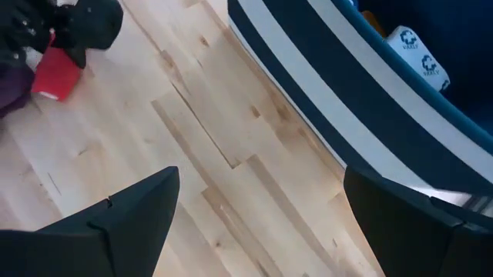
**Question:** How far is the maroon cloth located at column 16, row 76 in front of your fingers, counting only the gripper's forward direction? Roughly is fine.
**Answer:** 9 in

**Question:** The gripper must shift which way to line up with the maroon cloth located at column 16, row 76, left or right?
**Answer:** left

